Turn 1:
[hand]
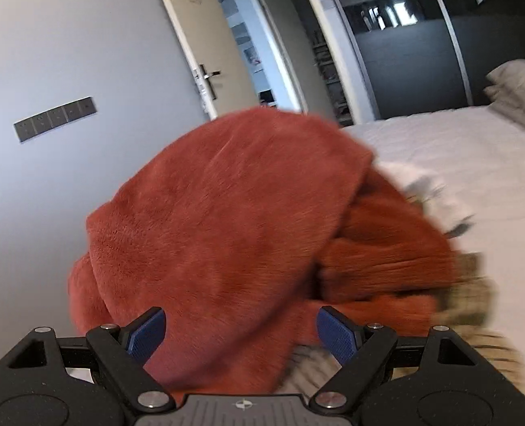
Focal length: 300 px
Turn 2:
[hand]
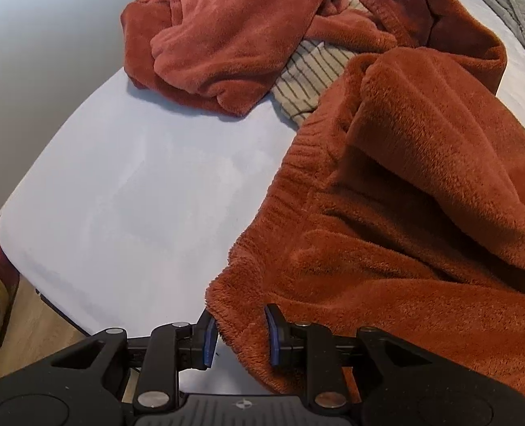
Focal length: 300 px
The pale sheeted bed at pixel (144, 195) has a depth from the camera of 11.2 inches.
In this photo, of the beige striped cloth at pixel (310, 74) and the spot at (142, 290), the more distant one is the beige striped cloth at pixel (310, 74).
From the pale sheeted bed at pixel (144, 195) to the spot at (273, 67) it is 7.9 inches.
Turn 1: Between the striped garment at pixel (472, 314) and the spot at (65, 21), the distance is 68.9 inches.
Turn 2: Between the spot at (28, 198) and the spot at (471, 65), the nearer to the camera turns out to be the spot at (471, 65).
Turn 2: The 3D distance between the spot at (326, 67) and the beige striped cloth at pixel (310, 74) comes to 0.8 inches.
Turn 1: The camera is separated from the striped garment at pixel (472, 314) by 7.4 inches.
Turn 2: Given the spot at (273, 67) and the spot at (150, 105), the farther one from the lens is the spot at (150, 105).
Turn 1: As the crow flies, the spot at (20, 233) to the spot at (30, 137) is 15.9 inches.
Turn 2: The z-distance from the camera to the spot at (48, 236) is 10.8 inches.
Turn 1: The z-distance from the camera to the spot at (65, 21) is 40.1 inches.
